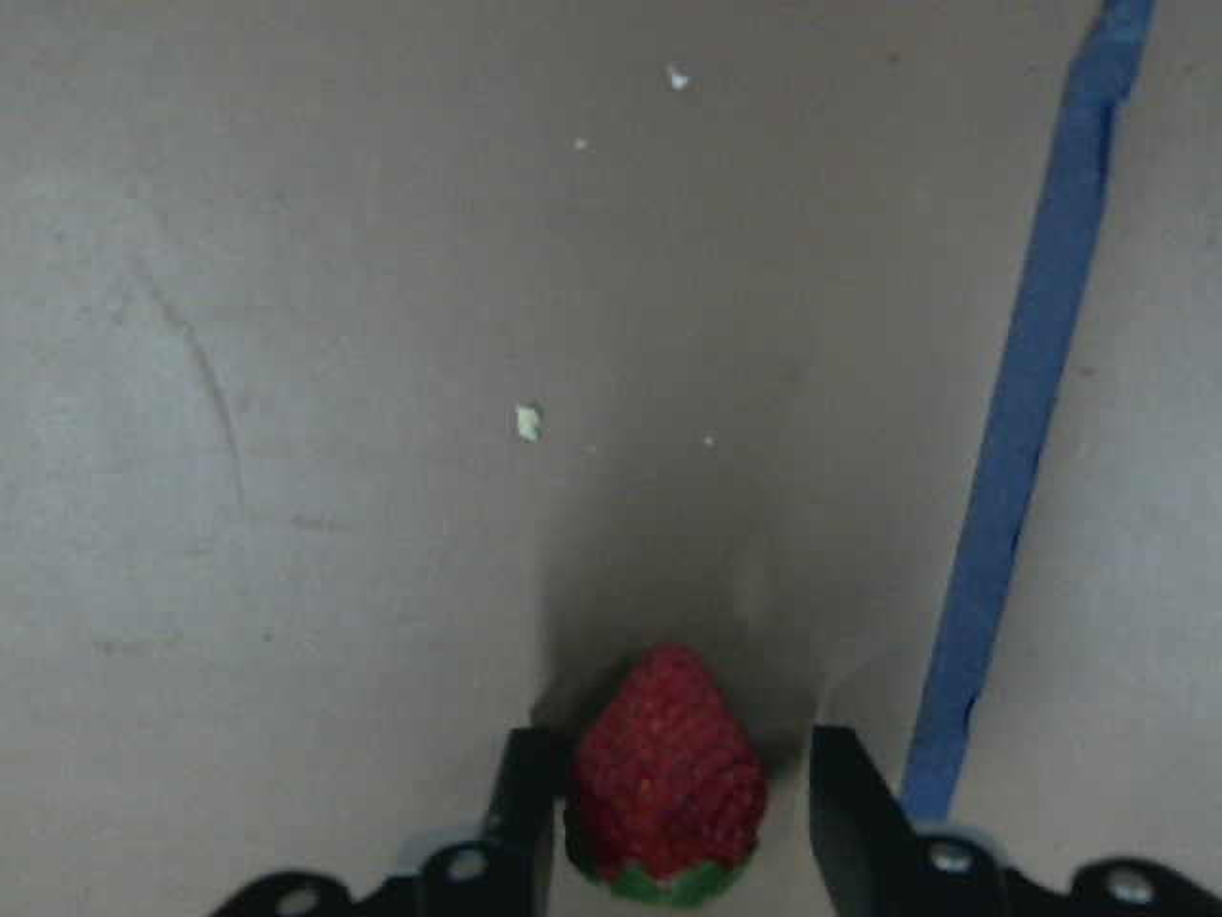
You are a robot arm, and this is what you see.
Tell me how far into the scene the strawberry sits, measured from the camera. I need it in mm. Answer in JSON.
=> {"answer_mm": 128}
the strawberry broader than 60 millimeters
Answer in JSON.
=> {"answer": false}
